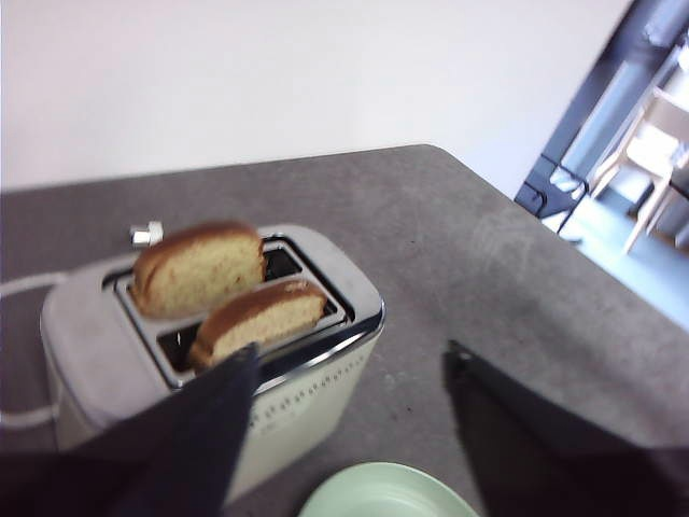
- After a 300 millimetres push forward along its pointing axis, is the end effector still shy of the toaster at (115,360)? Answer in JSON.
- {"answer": false}
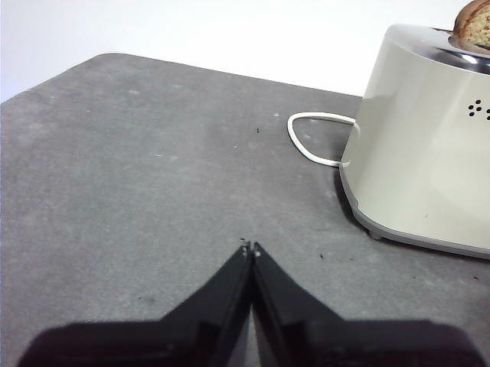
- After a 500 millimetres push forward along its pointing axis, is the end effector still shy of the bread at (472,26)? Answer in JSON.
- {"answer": false}
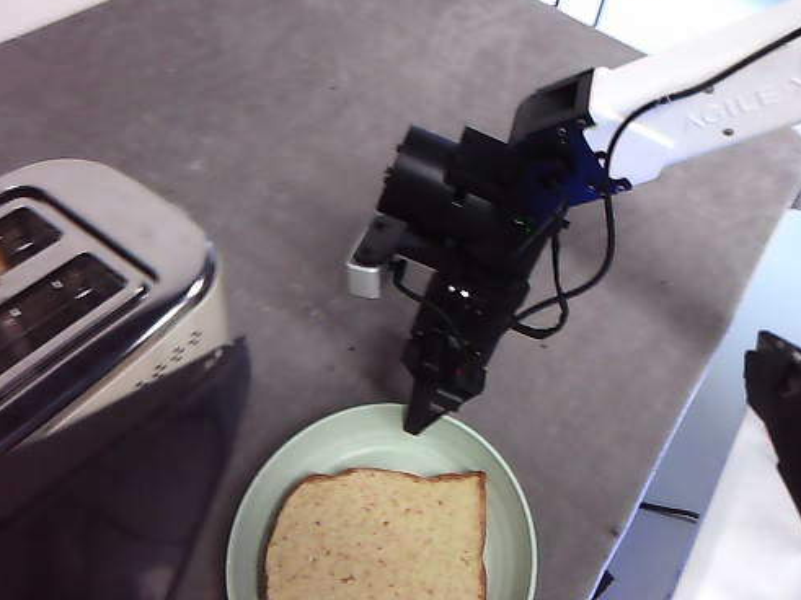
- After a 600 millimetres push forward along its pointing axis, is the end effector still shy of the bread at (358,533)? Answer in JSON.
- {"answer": false}
